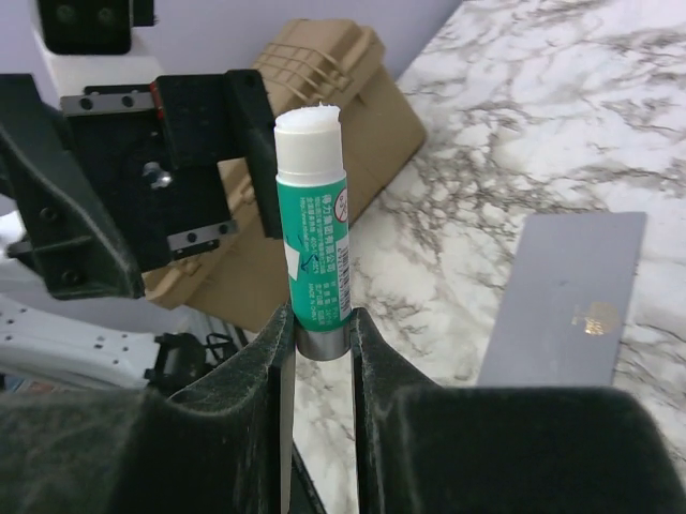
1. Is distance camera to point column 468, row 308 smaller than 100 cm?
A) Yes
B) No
A
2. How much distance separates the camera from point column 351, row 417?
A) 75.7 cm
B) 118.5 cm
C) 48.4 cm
C
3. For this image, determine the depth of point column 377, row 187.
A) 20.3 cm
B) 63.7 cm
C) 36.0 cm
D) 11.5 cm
B
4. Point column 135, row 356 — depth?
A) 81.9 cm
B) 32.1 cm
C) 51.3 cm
C
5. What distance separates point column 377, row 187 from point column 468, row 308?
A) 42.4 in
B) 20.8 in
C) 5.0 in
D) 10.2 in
D
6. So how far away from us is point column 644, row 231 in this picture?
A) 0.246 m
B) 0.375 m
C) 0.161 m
B
